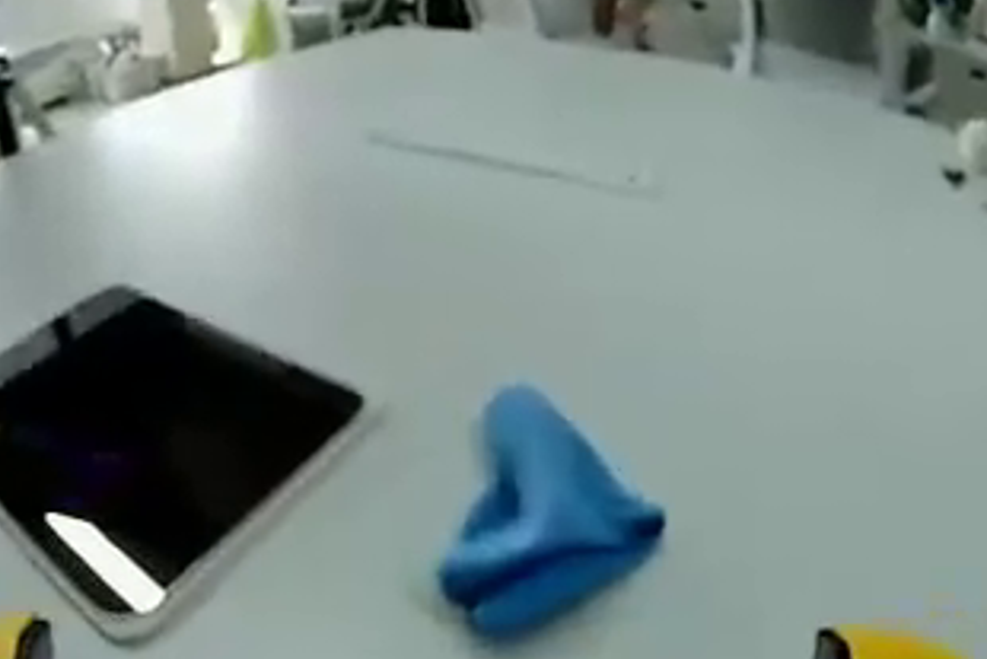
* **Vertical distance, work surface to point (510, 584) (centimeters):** 2.4
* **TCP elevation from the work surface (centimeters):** 9.0
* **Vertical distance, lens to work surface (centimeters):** 20.8
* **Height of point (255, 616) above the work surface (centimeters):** 0.0
